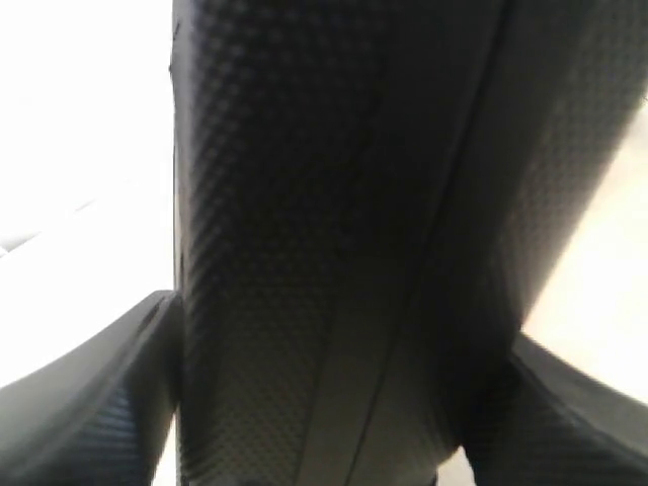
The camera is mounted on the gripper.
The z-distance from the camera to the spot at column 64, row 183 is 18 inches.
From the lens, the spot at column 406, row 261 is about 3 inches away.
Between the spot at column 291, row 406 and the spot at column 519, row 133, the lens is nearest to the spot at column 519, row 133.
